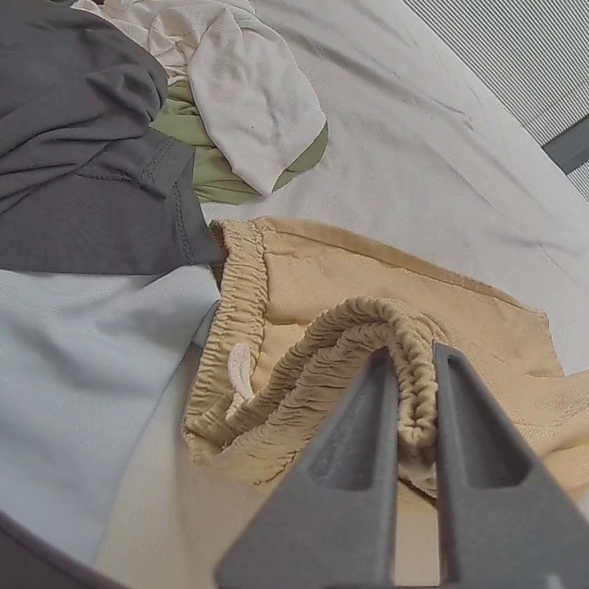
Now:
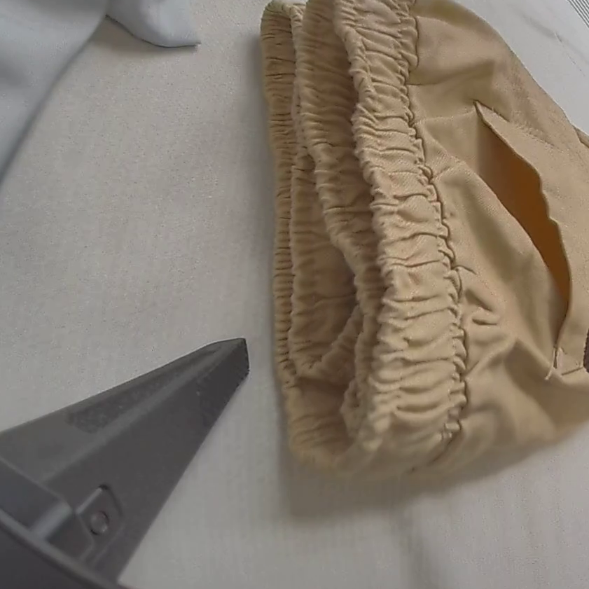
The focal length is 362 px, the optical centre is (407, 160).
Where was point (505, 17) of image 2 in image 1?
[481, 248]
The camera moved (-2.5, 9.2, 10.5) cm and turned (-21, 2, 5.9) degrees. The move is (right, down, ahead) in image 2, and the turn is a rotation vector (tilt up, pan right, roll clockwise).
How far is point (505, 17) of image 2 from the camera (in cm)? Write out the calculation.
Match in image 1: (481, 248)
Lens distortion: too large to triangulate
Estimated depth ≈ 39.4 cm
